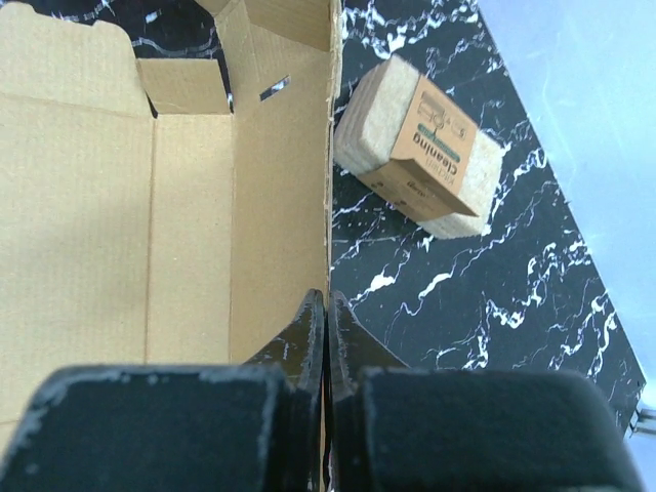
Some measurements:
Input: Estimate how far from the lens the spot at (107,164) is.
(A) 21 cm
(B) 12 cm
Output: A
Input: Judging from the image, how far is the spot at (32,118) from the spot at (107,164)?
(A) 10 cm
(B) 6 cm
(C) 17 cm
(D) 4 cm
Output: D
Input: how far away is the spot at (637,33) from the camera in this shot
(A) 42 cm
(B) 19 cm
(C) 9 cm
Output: A
